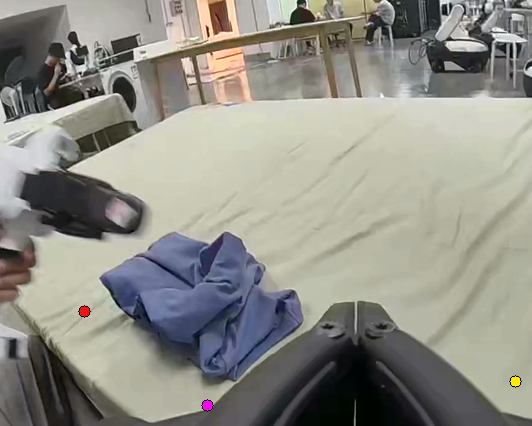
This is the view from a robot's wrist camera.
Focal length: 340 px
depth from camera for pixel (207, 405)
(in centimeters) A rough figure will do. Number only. 31
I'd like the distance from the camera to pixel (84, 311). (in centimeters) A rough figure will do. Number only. 46
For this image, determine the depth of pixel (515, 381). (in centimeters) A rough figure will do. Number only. 23
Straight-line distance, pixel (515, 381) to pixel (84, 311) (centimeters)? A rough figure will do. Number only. 53
